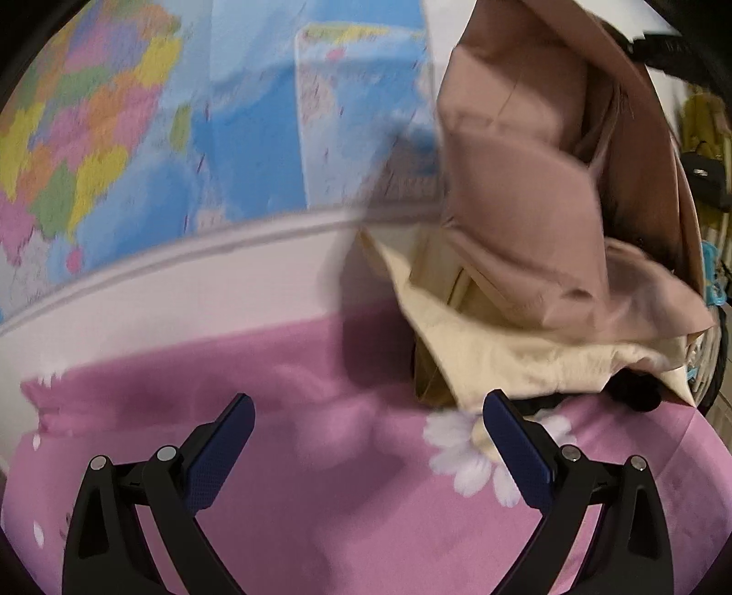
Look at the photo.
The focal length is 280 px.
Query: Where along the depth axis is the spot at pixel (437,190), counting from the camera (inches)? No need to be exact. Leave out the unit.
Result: 11
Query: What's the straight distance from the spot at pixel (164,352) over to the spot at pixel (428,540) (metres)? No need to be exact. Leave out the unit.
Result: 0.30
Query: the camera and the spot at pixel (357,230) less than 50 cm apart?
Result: Yes.
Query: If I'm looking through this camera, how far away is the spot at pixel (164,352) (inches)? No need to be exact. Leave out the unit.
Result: 9
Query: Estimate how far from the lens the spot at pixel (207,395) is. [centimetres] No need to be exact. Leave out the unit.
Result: 25
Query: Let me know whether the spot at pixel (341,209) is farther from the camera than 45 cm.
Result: No.
